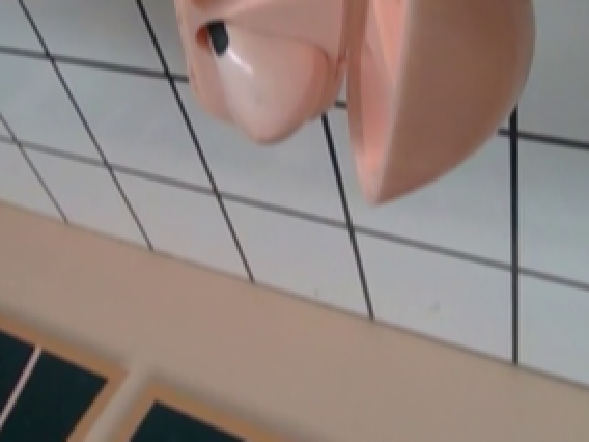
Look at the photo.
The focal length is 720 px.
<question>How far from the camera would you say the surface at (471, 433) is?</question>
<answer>17.7in.</answer>
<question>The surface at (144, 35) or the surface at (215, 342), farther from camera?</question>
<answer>The surface at (215, 342).</answer>
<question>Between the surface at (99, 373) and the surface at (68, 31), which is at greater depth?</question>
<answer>The surface at (99, 373).</answer>
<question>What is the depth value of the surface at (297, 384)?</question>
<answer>19.5in.</answer>
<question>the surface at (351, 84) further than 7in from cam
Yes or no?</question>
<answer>No.</answer>
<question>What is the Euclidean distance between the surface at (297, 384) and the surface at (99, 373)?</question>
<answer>5.9in.</answer>
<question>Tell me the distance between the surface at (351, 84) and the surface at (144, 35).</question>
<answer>13.0in.</answer>
